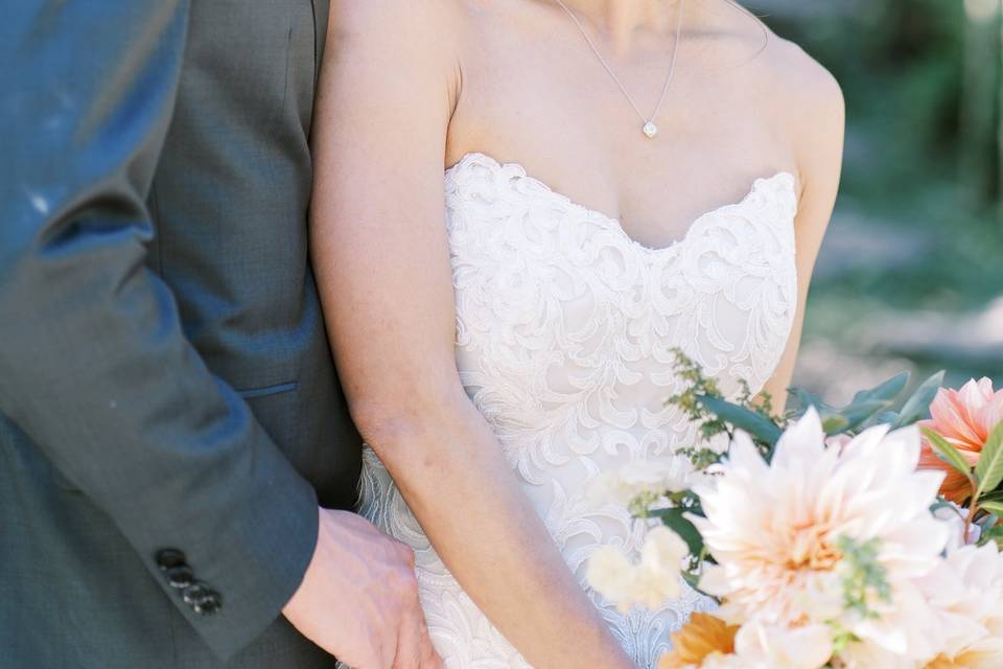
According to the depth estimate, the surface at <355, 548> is 1.59 m from the camera.
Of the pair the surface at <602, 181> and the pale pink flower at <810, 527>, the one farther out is the surface at <602, 181>.
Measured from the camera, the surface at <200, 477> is 1.44 m away.
